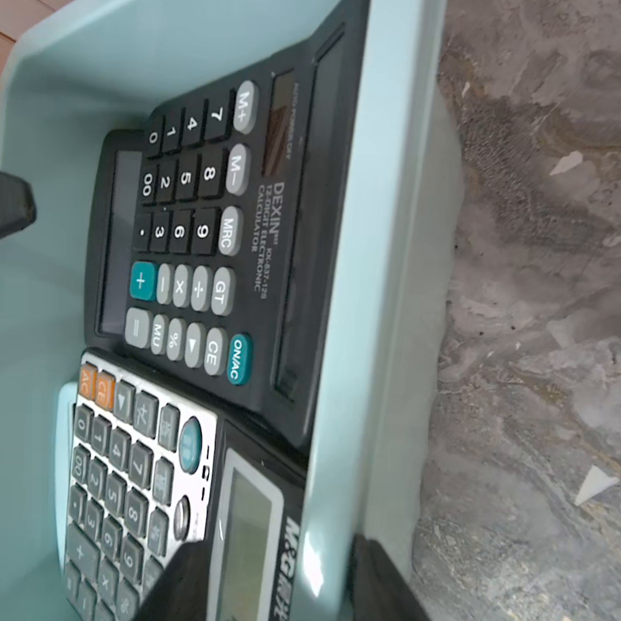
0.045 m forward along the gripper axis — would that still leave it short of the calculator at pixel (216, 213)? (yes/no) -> Yes.
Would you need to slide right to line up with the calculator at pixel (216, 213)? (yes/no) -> No.
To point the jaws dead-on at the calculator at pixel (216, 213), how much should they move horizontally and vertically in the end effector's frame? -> Left by 0.027 m, then up by 0.051 m.
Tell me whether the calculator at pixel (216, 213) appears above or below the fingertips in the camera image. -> Above.
